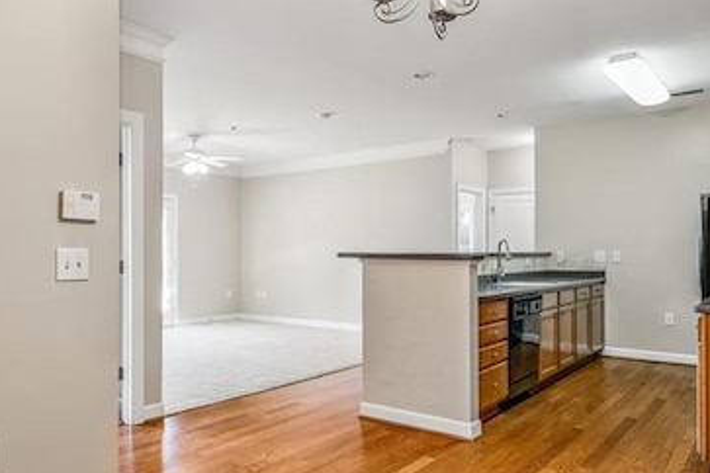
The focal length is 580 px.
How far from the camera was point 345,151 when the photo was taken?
26.9ft

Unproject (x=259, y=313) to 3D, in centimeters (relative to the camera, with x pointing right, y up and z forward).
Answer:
(-156, -126, 934)

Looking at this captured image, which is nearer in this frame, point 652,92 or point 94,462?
point 94,462

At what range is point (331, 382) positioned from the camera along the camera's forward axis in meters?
4.88

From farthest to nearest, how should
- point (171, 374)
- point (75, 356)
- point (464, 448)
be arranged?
point (171, 374)
point (464, 448)
point (75, 356)

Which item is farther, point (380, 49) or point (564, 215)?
point (564, 215)

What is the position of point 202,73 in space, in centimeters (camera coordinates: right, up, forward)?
(-119, 127, 453)

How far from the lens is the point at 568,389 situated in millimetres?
4535

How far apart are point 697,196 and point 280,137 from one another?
4462mm

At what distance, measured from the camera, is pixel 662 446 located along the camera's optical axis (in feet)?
10.6

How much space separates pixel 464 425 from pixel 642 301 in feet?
10.8

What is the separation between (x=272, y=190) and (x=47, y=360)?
7.34 meters

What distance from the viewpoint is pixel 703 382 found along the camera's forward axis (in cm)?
276

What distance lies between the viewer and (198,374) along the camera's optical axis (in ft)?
16.9

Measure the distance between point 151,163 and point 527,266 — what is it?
3.86 metres

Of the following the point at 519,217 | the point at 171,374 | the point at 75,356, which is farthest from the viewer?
the point at 519,217

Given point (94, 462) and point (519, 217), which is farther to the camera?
point (519, 217)

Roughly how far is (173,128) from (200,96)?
140 cm

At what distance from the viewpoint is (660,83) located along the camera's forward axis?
184 inches

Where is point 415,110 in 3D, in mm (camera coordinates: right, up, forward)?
(594, 1242, 5812)

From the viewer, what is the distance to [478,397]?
3473 mm

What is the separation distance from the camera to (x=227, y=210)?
9.40m

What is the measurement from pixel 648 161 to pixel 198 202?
20.1 ft
